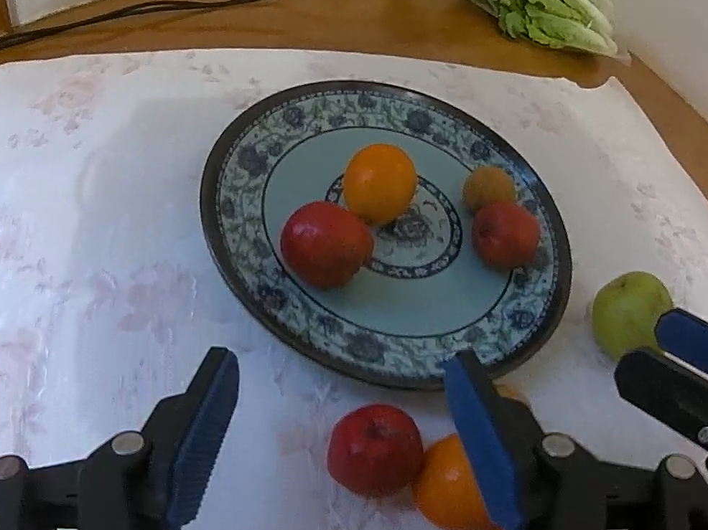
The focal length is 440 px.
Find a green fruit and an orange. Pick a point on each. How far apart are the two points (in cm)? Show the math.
Green fruit: at (627, 306), depth ≈ 16.8 cm
Orange: at (379, 183), depth ≈ 18.1 cm
Difference across the image ≈ 12.6 cm
Depth difference = 18.1 - 16.8 = 1.3 cm
Straight-line distance = sqrt(difference across the image^2 + depth difference^2) = sqrt(12.6^2 + 1.3^2) = 12.7 cm
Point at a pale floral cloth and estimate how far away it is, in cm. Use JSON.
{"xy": [36, 290], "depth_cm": 15.2}
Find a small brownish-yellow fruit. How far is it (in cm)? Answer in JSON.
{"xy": [487, 186], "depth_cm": 20.4}
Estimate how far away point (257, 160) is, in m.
0.204
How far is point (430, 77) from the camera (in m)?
0.307
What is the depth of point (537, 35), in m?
0.405
